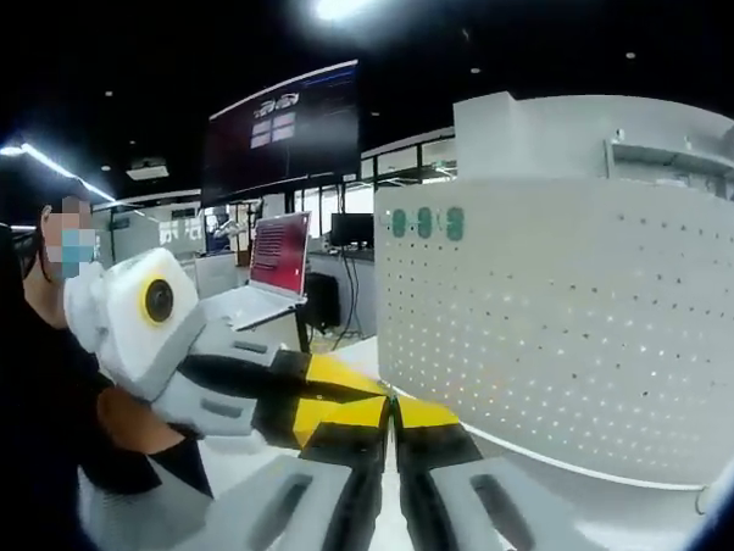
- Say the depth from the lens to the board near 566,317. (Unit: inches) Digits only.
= 8.4
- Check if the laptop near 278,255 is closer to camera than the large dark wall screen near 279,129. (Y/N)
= N
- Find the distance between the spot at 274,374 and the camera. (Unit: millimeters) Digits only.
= 131
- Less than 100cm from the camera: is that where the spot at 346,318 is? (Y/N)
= N
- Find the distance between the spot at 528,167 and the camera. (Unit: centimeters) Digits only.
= 211.9
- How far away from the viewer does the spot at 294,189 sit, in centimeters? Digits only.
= 63.9
